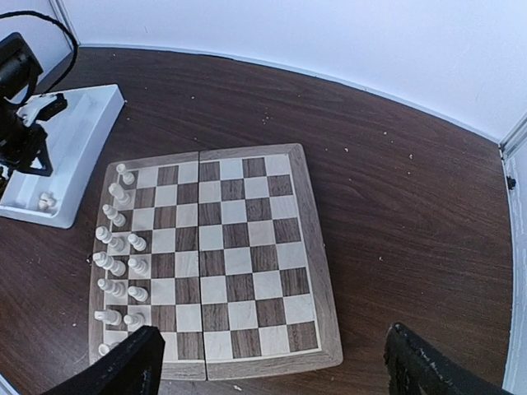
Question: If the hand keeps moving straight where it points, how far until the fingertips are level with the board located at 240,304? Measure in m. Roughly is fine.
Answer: roughly 0.15 metres

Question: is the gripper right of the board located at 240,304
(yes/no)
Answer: yes

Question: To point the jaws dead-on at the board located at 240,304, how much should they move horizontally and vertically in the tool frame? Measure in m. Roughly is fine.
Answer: 0.03 metres to the left, 0.13 metres down

